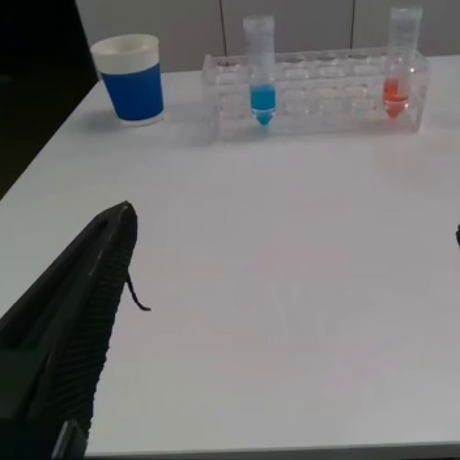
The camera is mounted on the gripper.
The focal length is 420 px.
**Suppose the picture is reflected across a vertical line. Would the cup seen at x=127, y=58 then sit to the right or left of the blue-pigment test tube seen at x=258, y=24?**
right

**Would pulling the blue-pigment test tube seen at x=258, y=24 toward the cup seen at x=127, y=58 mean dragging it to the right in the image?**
no

